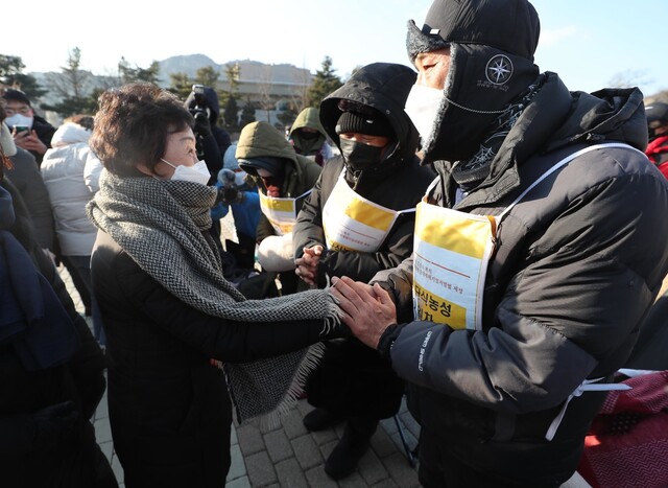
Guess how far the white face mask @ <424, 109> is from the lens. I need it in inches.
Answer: about 36.8 inches
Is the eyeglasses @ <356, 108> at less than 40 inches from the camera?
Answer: no
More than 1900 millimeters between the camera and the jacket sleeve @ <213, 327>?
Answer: no
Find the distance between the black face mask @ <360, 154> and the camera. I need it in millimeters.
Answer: about 1367 millimeters
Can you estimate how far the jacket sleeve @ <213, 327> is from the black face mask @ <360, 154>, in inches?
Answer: about 28.4 inches
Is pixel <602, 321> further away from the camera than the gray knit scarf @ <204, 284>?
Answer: no
